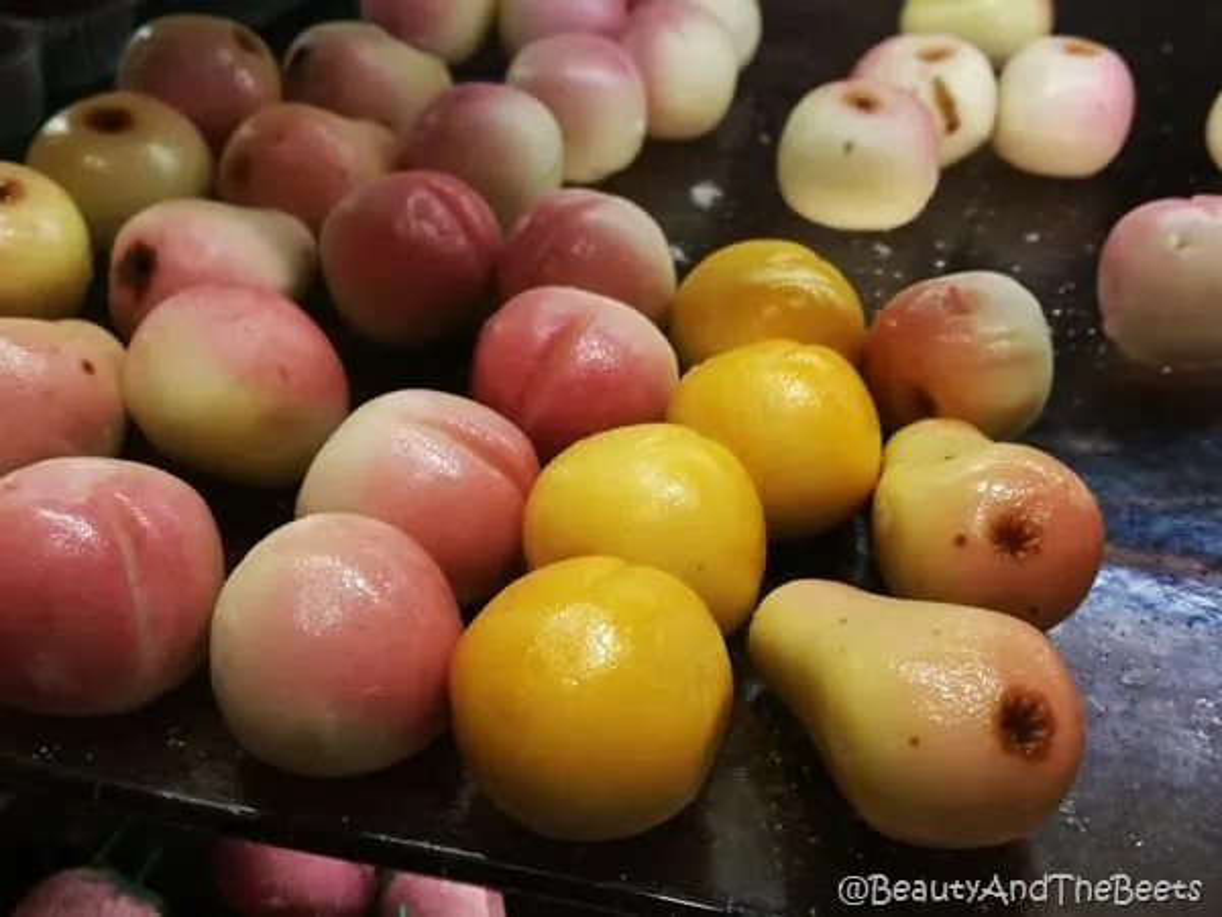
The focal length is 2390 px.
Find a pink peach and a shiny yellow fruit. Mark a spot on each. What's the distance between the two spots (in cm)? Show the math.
Pink peach: pixel (335, 646), depth ~ 28.3 cm
Shiny yellow fruit: pixel (591, 697), depth ~ 27.4 cm
Difference across the image ~ 3.1 cm
Depth difference = 28.3 - 27.4 = 0.9 cm
Total distance = sqrt(difference across the image**2 + depth difference**2) = sqrt(3.1**2 + 0.9**2) = 3.2 cm
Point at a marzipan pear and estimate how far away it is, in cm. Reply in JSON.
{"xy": [923, 710], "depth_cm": 27.3}
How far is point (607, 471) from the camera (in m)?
0.305
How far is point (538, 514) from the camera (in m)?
0.308
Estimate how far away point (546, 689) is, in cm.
27.5
